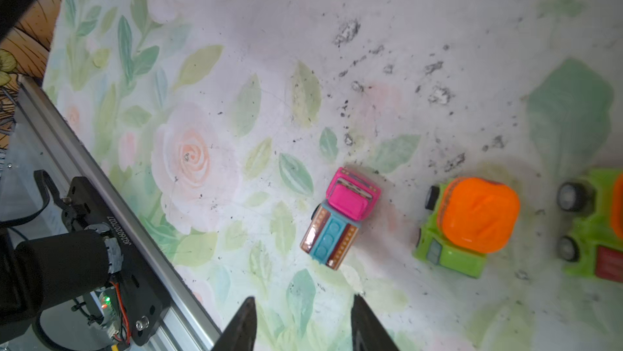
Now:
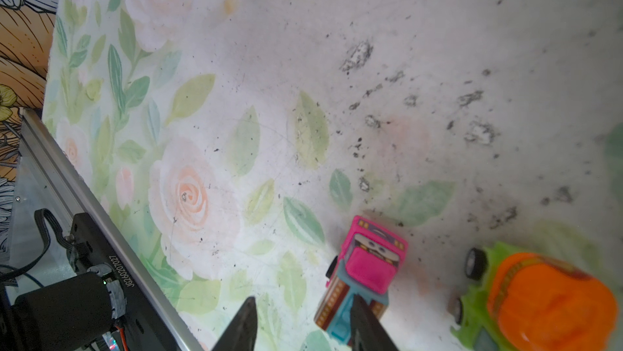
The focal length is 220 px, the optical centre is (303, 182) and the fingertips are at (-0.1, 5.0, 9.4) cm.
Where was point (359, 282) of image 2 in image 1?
[338, 210]
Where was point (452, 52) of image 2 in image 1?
[421, 30]
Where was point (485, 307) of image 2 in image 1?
[435, 222]
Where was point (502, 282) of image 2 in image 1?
[446, 196]
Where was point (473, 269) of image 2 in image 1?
[429, 200]
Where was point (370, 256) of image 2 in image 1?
[349, 191]
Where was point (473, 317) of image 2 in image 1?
[428, 234]
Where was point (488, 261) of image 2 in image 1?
[440, 191]
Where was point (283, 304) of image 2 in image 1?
[274, 249]
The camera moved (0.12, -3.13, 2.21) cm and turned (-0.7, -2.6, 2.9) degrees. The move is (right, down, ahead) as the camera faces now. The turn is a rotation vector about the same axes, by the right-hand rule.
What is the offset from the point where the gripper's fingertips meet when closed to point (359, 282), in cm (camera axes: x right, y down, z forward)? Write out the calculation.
Match in image 1: (338, 210)
Lens distortion: small
With the camera's turn undone = (338, 210) rotated by (0.7, 2.6, -2.9) degrees = (350, 205)
Shift in y = 205 − 282 = -77 px
Pixels from centre = 205 − 182 = 23 px
Depth = (focal length × move down − pixels from centre × move ahead) ÷ shift = (220 × (-3.13) − 23 × 2.21) ÷ (-77) = (-688.6 − 50.83) ÷ (-77) = -739.43 ÷ (-77) = 9.6 cm
Right of the camera ≈ 2.4 cm
Down from the camera ≈ 4.1 cm
Offset = (right, down, depth) − fingertips = (2.4, 4.1, 9.6) − (-0.1, 5.0, 9.4) = (2.5, -0.9, 0.2) cm
Between the fingers? maybe
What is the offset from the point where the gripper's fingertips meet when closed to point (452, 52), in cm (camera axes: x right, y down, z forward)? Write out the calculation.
Match in image 1: (421, 30)
Lens distortion: small, but non-square pixels can throw off triangulation
Depth by eye ≈ 10.2 cm
Right of the camera ≈ 6.9 cm
Down from the camera ≈ -5.7 cm
Offset = (right, down, depth) − fingertips = (6.9, -5.7, 10.2) − (-0.1, 5.0, 9.4) = (7.0, -10.7, 0.8) cm
Between the fingers? no
